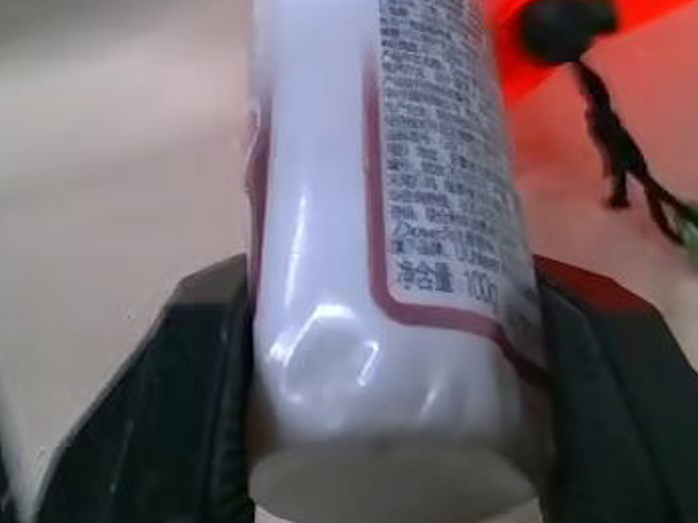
is point 35,103 nearer to camera compared to the white tube near 374,163
=> Nope
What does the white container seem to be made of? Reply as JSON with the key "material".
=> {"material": "plastic"}
How far from the camera would you say point 13,97 is in millimetres? No need to be exact.
=> 237 mm
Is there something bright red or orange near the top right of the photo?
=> Yes, there is a bright red-orange item near the top right.
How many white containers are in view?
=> There is one white container.
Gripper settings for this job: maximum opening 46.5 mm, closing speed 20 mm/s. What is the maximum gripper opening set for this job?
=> 46.5 mm
